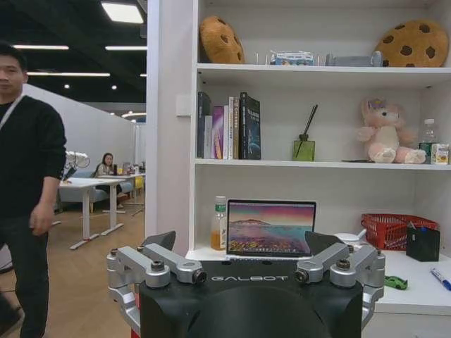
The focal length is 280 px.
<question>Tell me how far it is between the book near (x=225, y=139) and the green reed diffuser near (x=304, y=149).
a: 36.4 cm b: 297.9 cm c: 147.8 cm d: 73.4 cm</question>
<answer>a: 36.4 cm</answer>
